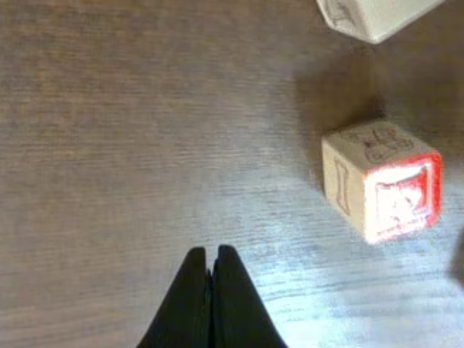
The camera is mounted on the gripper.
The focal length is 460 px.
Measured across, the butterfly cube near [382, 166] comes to 5cm.
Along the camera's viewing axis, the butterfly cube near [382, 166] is 15cm out.
